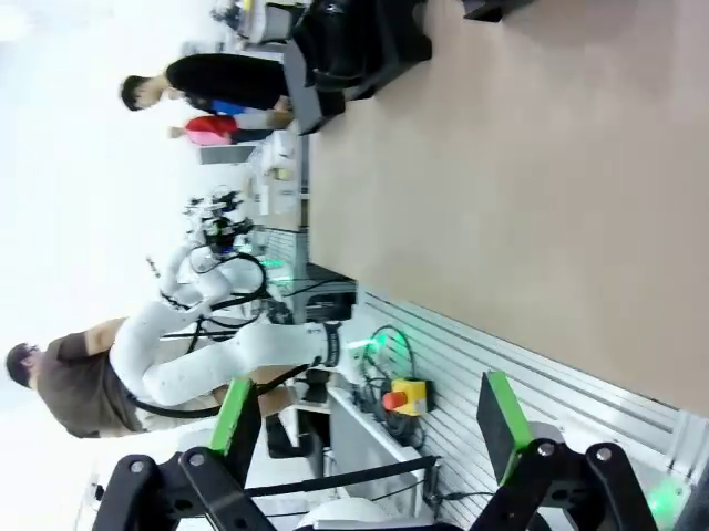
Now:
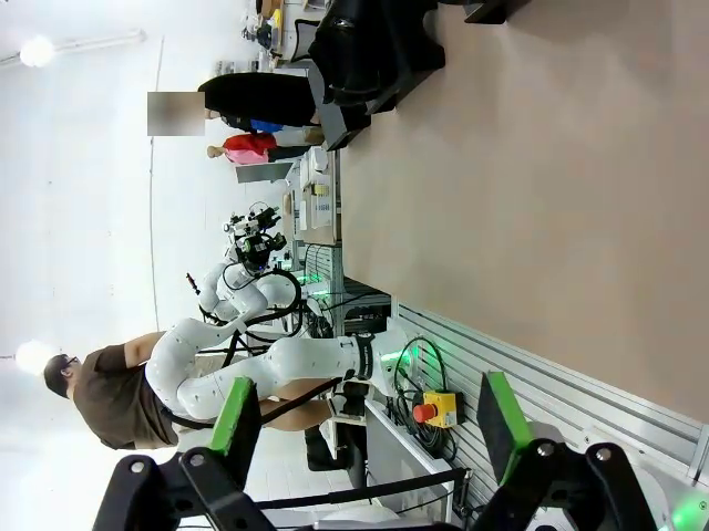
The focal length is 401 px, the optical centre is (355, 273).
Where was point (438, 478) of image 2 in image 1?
[407, 466]
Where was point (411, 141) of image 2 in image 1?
[390, 130]
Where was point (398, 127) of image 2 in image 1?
[375, 116]
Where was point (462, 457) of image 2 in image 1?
[431, 445]
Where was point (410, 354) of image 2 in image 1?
[378, 342]
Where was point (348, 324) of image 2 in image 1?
[309, 311]
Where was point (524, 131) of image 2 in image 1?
[513, 127]
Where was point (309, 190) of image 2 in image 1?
[272, 175]
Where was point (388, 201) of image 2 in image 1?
[362, 189]
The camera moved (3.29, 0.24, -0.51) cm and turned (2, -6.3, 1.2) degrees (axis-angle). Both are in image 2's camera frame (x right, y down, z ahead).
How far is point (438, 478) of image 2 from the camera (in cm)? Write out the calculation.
In image 1: (407, 466)
Lens distortion: too large to triangulate
Depth by eye ≈ 71.9 cm
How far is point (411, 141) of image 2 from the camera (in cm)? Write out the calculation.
In image 1: (390, 130)
Lens distortion: too large to triangulate
Depth by eye ≈ 70.1 cm
